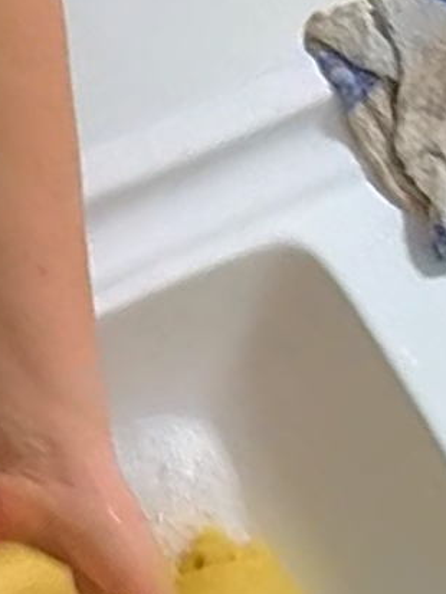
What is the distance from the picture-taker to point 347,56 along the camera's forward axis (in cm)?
45.7

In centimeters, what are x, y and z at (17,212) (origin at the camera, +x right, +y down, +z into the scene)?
(-7.7, -3.2, 33.2)

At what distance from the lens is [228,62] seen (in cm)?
193.1

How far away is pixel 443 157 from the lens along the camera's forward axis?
47.5 cm

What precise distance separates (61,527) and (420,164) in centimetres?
25.3

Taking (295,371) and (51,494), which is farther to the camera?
(295,371)

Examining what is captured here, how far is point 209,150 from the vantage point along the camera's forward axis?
0.49 m

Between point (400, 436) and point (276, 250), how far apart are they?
112 mm

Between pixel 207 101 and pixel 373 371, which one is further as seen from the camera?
pixel 207 101

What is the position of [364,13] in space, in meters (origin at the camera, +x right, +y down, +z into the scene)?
(0.070, -0.142, 0.463)

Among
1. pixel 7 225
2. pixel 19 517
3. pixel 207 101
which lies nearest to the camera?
pixel 7 225

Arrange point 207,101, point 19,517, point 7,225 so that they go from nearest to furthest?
point 7,225, point 19,517, point 207,101

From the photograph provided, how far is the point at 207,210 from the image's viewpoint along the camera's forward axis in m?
0.48

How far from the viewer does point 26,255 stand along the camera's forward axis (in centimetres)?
34.0

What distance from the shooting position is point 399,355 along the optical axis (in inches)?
18.11

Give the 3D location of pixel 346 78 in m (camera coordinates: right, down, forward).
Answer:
(0.060, -0.108, 0.458)

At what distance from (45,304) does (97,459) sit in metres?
0.08

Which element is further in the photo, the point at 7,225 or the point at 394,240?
the point at 394,240

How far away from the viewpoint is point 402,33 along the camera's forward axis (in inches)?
18.19

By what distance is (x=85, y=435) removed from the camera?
0.38 metres

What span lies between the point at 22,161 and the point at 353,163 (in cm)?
20.5

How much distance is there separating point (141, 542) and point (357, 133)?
229 mm
